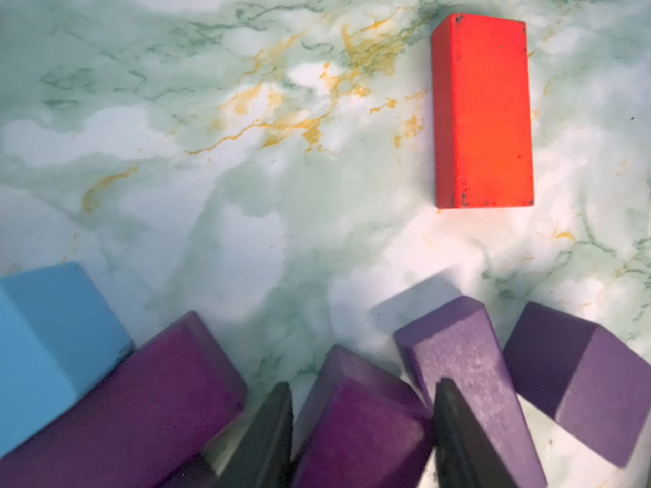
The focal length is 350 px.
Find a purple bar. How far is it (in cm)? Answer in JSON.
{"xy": [71, 479], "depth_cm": 8.6}
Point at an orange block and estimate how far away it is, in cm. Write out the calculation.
Position in the image: (478, 46)
Edges: (479, 16), (485, 206)
Span in the image = sqrt((485 - 479)^2 + (206 - 16)^2) = 190 px
True span ≈ 6.0 cm
Depth = focal length * true span / span in the image = 350 * 6.0 / 190 = 11.1 cm
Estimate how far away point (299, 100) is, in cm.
11.9
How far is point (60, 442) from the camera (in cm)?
8.6
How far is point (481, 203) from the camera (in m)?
0.116
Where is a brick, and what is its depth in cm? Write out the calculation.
Position in the image: (579, 374)
Edges: (552, 417), (613, 335)
Span in the image = sqrt((613 - 552)^2 + (417 - 335)^2) = 102 px
True span ≈ 3.0 cm
Depth = focal length * true span / span in the image = 350 * 3.0 / 102 = 10.3 cm
